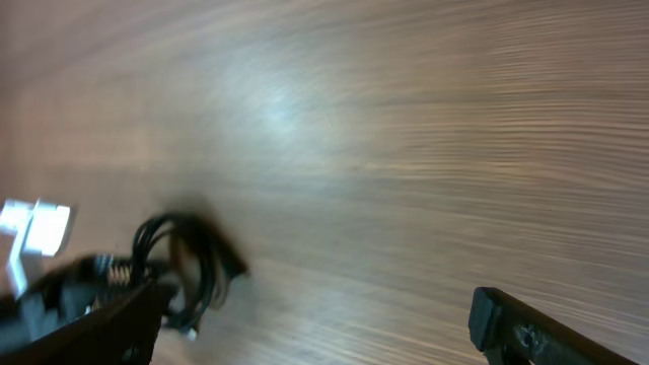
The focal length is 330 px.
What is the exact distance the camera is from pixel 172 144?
35.2 cm

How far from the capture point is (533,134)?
0.640 feet

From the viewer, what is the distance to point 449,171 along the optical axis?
220 millimetres

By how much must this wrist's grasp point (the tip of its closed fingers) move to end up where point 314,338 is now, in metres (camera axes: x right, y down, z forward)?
(-0.005, 0.101, 0.190)

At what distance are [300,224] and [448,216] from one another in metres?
0.120

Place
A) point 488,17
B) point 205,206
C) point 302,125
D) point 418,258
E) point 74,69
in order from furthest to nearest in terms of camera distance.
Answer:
point 74,69 > point 205,206 > point 302,125 > point 418,258 > point 488,17

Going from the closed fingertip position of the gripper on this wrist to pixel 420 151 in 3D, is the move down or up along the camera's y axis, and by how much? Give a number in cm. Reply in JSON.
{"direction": "up", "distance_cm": 5.6}

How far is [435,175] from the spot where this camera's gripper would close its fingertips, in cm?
15.6

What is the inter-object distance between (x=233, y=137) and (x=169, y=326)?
0.696 feet

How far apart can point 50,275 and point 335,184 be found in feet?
0.866

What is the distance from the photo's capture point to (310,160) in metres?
0.271

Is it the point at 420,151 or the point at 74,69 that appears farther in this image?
the point at 74,69

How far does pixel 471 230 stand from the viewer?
0.217 meters

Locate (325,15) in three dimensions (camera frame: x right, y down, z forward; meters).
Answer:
(0.003, -0.128, 0.254)

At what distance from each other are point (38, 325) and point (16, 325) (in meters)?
0.015

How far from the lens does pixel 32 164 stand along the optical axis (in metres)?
0.520

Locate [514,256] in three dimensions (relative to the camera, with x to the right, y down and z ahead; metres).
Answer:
(0.122, 0.047, 0.206)

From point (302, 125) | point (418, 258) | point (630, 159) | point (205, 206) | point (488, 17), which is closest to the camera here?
point (630, 159)

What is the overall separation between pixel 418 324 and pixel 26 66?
2.132ft

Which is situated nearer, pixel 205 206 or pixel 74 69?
pixel 205 206

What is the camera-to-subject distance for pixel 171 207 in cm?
36.2

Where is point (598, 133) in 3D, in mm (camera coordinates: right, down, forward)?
(154, -27, 181)

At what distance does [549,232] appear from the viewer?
0.196 m

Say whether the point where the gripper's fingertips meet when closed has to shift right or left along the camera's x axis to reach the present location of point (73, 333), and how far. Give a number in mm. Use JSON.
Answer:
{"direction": "left", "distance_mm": 49}

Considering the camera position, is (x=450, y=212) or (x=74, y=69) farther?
(x=74, y=69)

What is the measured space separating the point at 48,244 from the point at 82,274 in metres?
0.043

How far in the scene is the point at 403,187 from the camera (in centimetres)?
23.6
